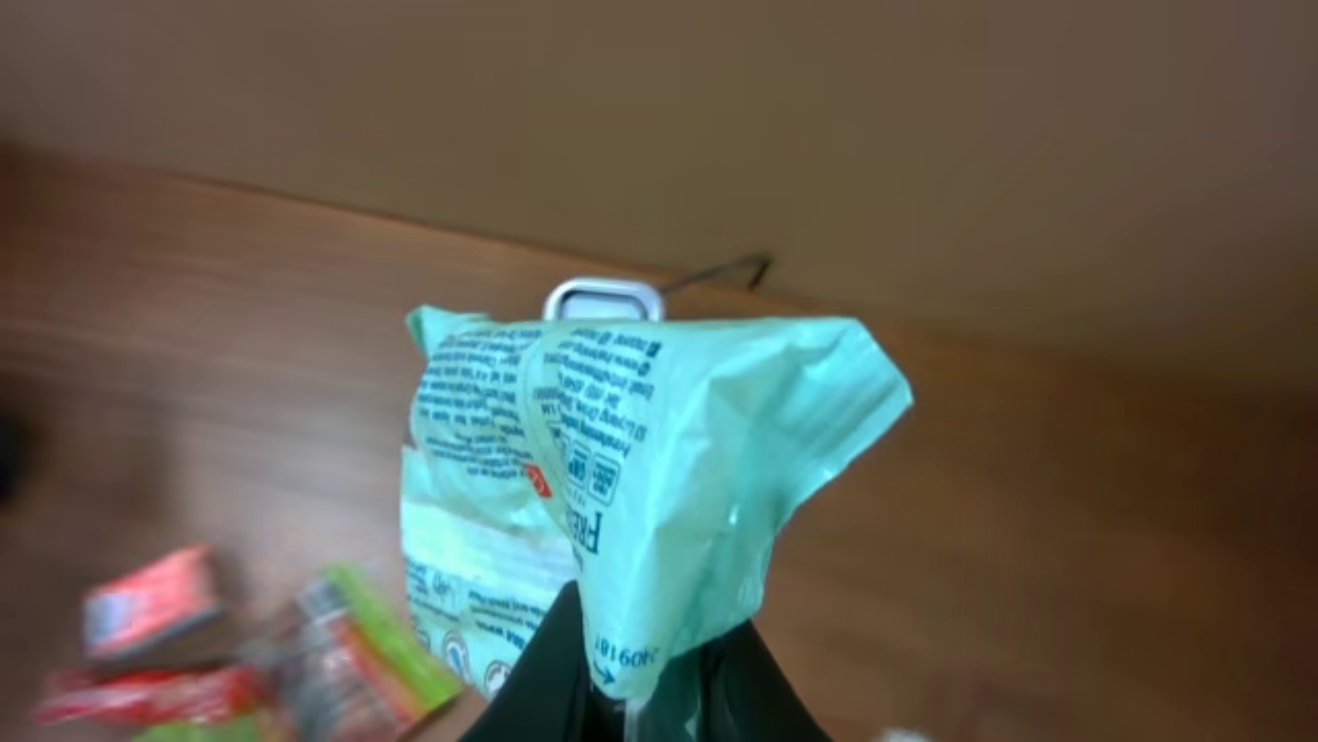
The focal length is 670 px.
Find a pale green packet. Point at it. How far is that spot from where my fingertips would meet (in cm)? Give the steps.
Where the fingertips would meet: at (651, 614), depth ≈ 9.5 cm
Pale green packet: at (647, 435), depth ≈ 7.3 cm
Forward = object depth − fingertip depth = 7.3 − 9.5 = -2.2 cm
Right of the fingertips ≈ 0.0 cm
Down from the fingertips ≈ -2.8 cm
Distance = √(forward² + right² + down²) = √((-2.2)² + 0.0² + (-2.8)²) = 3.6 cm
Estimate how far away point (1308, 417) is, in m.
0.527
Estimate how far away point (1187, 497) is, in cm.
50.2
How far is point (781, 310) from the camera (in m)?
0.599
